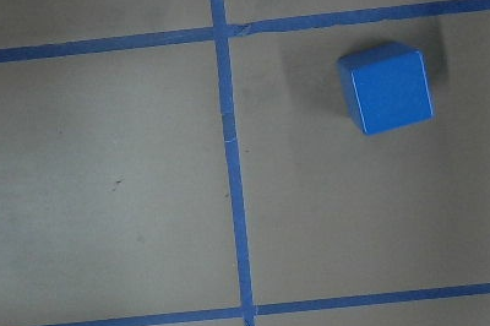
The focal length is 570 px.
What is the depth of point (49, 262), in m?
0.48
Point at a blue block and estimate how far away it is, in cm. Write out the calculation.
Location: (385, 76)
Edge pixels: (376, 47), (397, 127)
Apparent size = √((397 - 376)² + (127 - 47)²) = 83 px
Physical size ≈ 6.0 cm
Distance from the camera = focal length × physical size / apparent size = 570 × 6.0 / 83 = 41.2 cm
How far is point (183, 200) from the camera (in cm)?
46.1
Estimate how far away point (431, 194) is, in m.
0.46
